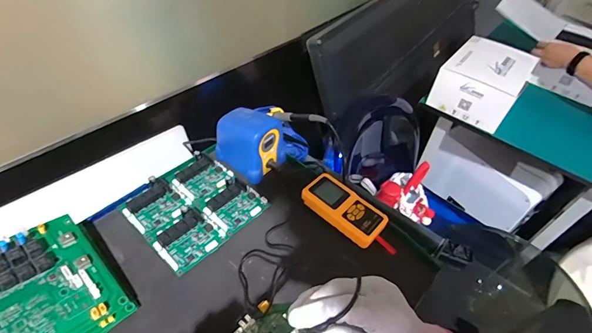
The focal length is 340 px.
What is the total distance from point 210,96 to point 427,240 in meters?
1.260

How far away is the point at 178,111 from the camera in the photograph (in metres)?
1.595

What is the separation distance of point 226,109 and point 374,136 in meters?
0.839

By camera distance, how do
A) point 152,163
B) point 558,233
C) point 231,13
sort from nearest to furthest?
point 152,163 < point 558,233 < point 231,13

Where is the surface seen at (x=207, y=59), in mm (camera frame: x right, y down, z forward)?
(-402, -487, 1544)

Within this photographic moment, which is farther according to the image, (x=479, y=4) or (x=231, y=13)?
(x=479, y=4)

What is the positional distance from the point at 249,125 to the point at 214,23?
1.046 m

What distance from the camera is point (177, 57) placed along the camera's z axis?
151.3 cm

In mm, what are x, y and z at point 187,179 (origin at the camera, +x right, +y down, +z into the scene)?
(-199, 23, 619)

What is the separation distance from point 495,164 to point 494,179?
0.064 m

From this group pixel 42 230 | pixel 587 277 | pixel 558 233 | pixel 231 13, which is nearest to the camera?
pixel 42 230

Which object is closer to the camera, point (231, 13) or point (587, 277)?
point (587, 277)

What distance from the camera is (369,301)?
263 mm

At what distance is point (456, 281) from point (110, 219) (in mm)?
935

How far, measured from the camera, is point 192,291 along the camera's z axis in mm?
484

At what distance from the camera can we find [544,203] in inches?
44.38

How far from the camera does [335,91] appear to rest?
107.9cm

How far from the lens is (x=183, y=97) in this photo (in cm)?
156.8

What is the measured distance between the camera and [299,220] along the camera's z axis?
22.70 inches

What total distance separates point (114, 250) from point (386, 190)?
27.08 inches

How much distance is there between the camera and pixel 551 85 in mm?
1033

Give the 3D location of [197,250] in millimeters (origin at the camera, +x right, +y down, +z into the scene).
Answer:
(-153, 130, 526)
